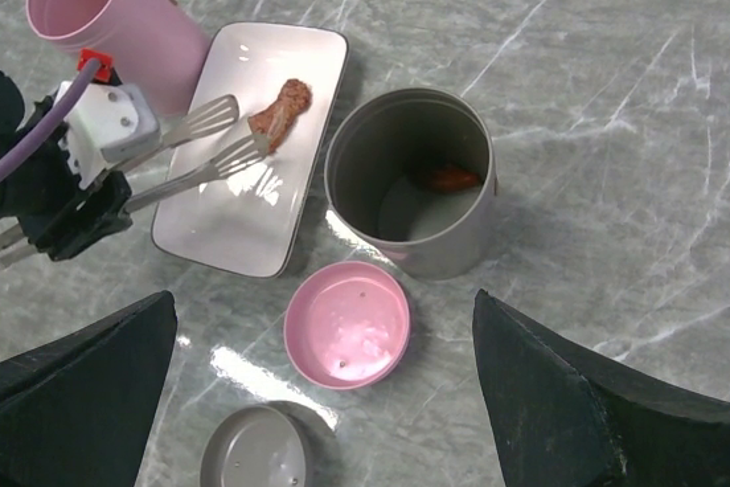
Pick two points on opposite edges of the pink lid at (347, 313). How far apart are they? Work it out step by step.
Actual size ≈ 11.0 cm
Endpoints: (347, 261), (347, 388)
Size in the image = 388 - 261 = 127 px
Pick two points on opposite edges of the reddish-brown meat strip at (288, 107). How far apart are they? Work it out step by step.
Actual size ≈ 6.4 cm
Endpoints: (262, 134), (308, 87)
Size in the image = √((308 - 262)² + (134 - 87)²) = 66 px
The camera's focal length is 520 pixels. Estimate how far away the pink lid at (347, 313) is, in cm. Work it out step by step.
Distance from the camera = focal length · actual size / size in the image = 520 · 11.0 / 127 = 45.0 cm
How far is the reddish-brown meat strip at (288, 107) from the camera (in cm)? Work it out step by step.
Distance from the camera = focal length · actual size / size in the image = 520 · 6.4 / 66 = 50.4 cm
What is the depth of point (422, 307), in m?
0.46
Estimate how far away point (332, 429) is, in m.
0.46
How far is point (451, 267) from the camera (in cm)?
40.6
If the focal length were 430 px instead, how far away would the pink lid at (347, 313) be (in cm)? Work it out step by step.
Distance from the camera = focal length · actual size / size in the image = 430 · 11.0 / 127 = 37.2 cm
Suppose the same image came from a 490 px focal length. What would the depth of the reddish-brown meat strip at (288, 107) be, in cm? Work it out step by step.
Distance from the camera = focal length · actual size / size in the image = 490 · 6.4 / 66 = 47.5 cm
